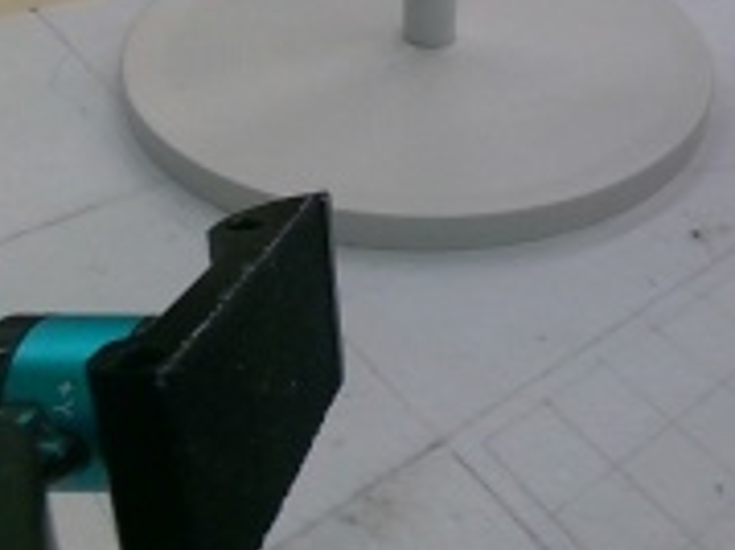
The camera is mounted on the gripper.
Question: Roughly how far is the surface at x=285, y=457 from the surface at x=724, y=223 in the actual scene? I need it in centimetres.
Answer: Looks like 20.7 centimetres.

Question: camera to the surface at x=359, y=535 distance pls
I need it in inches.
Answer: The camera is 7.7 inches from the surface at x=359, y=535.

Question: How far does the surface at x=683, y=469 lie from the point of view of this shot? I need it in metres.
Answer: Close to 0.199 metres.

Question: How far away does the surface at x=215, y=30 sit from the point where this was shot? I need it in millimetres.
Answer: 340 millimetres.

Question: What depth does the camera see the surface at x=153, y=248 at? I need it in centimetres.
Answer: 26.7 centimetres or so.

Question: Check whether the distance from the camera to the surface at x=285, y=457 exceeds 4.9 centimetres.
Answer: yes

